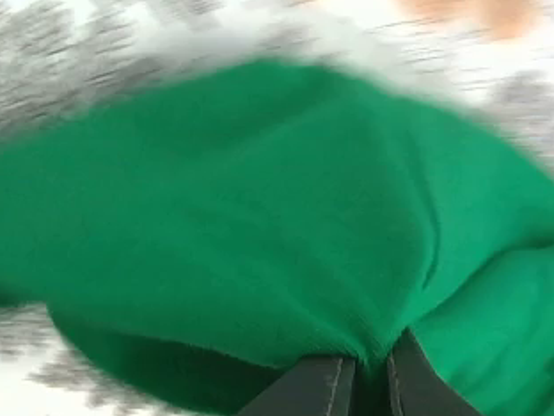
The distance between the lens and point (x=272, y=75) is 21.8 cm.
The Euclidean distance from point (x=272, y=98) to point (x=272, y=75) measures 0.9 cm.
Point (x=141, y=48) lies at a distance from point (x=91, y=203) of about 5.2 cm.
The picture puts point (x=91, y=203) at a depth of 18.1 cm.
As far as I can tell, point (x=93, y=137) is 19.4 cm from the camera.
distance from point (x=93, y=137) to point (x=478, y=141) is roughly 15.5 cm
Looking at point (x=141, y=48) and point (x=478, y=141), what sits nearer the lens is point (x=141, y=48).
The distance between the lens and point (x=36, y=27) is 19.3 cm.
